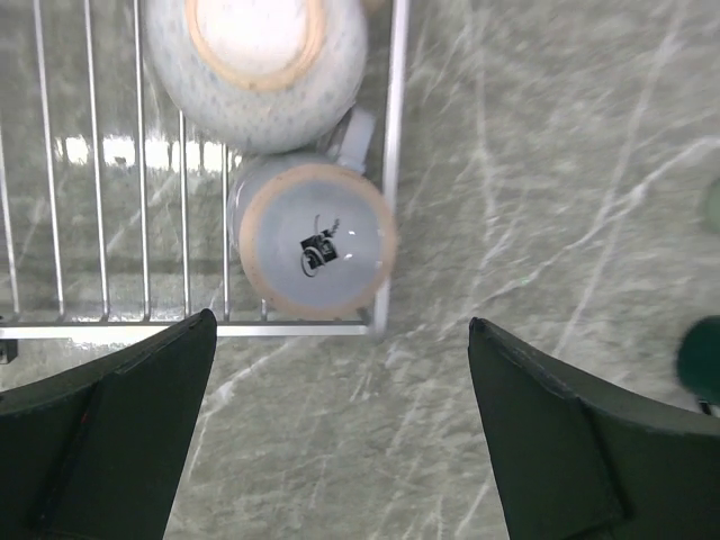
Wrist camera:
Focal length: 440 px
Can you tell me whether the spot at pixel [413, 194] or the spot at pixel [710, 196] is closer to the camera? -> spot at pixel [413, 194]
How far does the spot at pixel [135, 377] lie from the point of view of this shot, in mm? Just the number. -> 96
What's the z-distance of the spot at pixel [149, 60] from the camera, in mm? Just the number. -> 278
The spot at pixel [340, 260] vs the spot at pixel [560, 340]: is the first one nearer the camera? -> yes
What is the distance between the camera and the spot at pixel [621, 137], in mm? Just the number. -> 363
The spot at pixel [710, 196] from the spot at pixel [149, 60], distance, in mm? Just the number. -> 469
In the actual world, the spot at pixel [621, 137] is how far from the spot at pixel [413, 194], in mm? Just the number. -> 188
